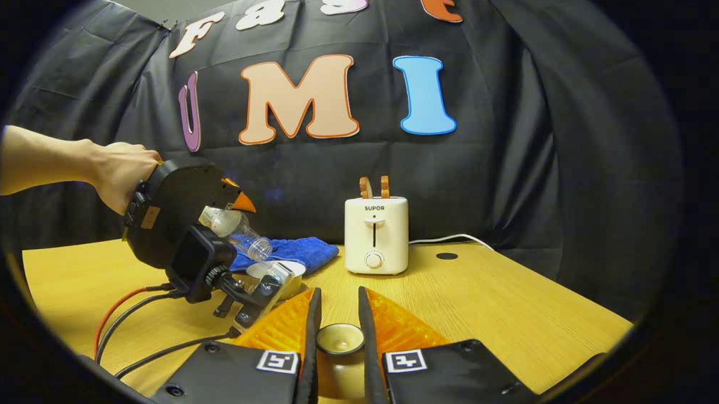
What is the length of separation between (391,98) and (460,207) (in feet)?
1.363

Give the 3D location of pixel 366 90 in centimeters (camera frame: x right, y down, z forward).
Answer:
(2.7, -38.0, 60.7)

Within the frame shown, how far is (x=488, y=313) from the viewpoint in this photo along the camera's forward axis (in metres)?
0.242

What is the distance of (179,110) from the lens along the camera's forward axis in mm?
645

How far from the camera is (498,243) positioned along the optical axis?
617 millimetres

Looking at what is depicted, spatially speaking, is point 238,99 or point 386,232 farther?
point 238,99

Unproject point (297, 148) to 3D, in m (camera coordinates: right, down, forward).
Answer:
(-0.186, -0.180, 0.644)

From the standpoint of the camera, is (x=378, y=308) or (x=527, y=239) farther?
(x=527, y=239)

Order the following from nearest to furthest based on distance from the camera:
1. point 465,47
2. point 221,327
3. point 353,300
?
point 221,327, point 353,300, point 465,47

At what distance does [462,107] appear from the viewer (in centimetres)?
58.0

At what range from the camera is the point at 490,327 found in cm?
20.7

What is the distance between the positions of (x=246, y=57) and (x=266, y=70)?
154 millimetres

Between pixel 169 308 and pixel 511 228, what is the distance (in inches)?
33.69

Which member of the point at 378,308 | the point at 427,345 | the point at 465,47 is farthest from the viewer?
the point at 465,47

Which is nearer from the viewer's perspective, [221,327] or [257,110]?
[221,327]

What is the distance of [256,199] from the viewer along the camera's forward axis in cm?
68.9

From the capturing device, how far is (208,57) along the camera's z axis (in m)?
0.606

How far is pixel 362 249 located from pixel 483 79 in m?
0.691

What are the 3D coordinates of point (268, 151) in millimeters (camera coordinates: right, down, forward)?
(-282, -176, 648)

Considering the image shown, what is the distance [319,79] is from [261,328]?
72.3 centimetres

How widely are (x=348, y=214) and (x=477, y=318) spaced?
1.048ft

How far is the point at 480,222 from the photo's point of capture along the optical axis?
2.040 feet

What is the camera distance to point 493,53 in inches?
20.82
